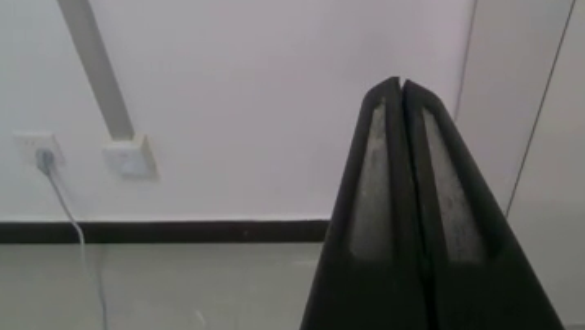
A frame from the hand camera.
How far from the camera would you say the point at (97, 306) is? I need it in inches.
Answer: 47.2 inches from the camera.
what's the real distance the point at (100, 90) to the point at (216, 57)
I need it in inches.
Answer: Somewhere around 8.1 inches.
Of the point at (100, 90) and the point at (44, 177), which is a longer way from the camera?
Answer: Looks like the point at (44, 177).
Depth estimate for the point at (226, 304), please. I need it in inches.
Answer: Looks like 46.2 inches.
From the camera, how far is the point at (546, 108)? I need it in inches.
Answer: It's roughly 21.3 inches from the lens.
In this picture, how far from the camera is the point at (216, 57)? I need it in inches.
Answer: The camera is 35.3 inches from the point at (216, 57).
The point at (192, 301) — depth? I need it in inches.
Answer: It's 46.6 inches away.
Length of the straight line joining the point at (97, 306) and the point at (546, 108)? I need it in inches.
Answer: Best guess: 39.5 inches.
